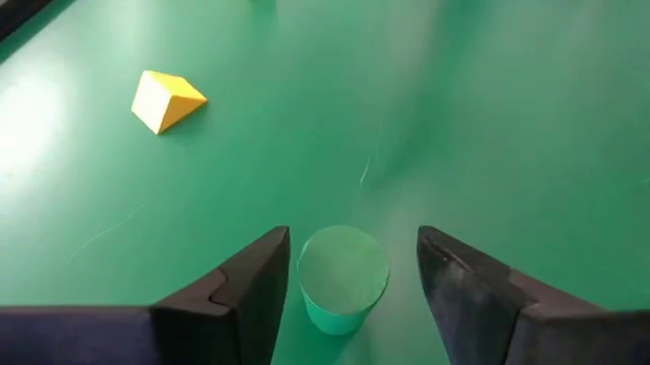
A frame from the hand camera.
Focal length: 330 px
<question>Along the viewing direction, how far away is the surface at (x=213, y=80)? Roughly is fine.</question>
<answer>The surface at (x=213, y=80) has a depth from the camera of 0.23 m.</answer>
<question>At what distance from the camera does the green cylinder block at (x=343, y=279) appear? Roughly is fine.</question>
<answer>In this image, the depth of the green cylinder block at (x=343, y=279) is roughly 0.11 m.</answer>
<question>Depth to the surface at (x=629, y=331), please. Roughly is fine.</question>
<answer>As far as I can tell, the surface at (x=629, y=331) is 0.04 m from the camera.</answer>
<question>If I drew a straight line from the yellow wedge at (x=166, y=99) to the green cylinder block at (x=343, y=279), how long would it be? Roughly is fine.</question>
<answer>Taking depth into account, the yellow wedge at (x=166, y=99) and the green cylinder block at (x=343, y=279) are 0.16 m apart.</answer>
